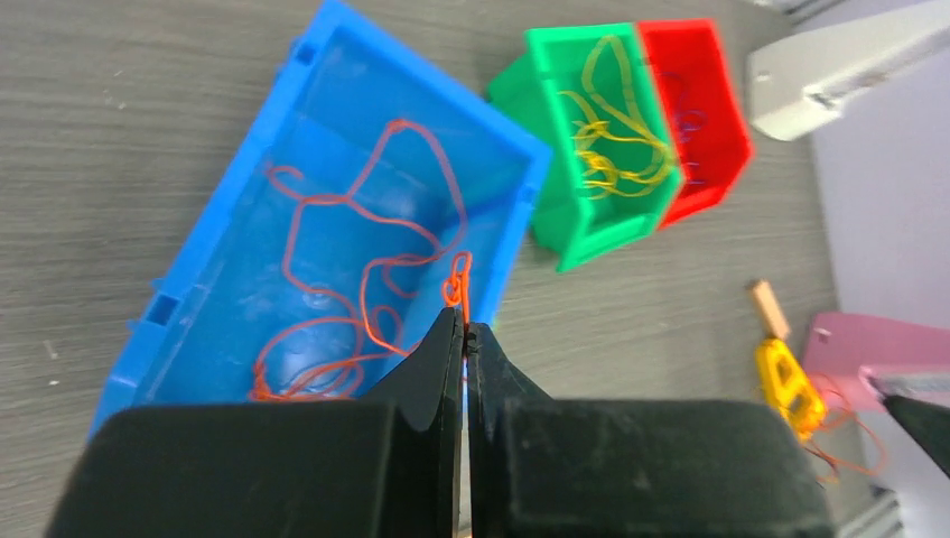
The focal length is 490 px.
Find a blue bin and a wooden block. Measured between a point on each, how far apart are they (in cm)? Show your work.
Blue bin: at (354, 83), depth ≈ 28.3 cm
Wooden block: at (763, 296), depth ≈ 56.6 cm
Offset in the image plane ≈ 43.4 cm
Depth offset = 56.6 - 28.3 = 28.3 cm
Straight-line distance = sqrt(offset in the image plane^2 + depth offset^2) = sqrt(43.4^2 + 28.3^2) = 51.8 cm
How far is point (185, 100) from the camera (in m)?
0.304
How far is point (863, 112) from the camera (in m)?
0.683
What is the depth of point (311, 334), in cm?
32.1
